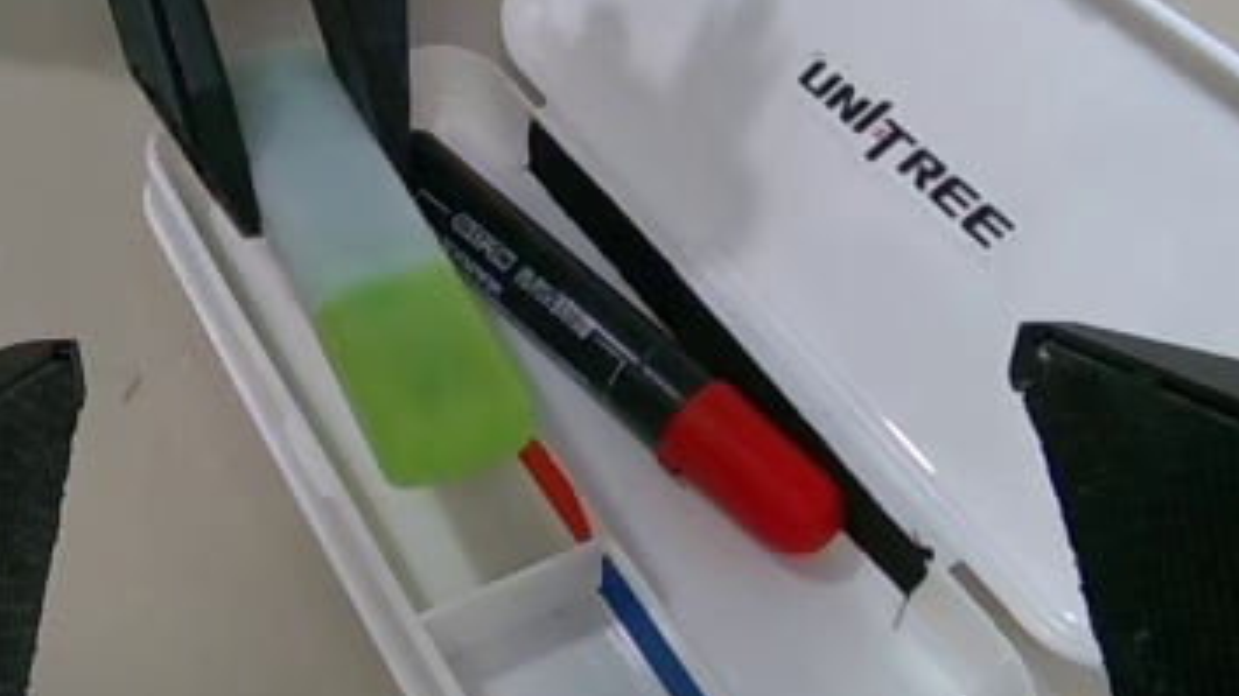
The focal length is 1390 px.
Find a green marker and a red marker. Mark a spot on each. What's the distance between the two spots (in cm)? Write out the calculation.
Green marker: at (358, 292), depth: about 23.6 cm
Red marker: at (610, 337), depth: about 26.8 cm
Difference across the image: about 4.8 cm
Depth difference = 26.8 - 23.6 = 3.2 cm
Distance = sqrt(difference across the image^2 + depth difference^2) = sqrt(4.8^2 + 3.2^2) = 5.8 cm
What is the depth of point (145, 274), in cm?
29.9
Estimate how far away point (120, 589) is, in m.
0.24
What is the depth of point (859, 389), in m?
0.28
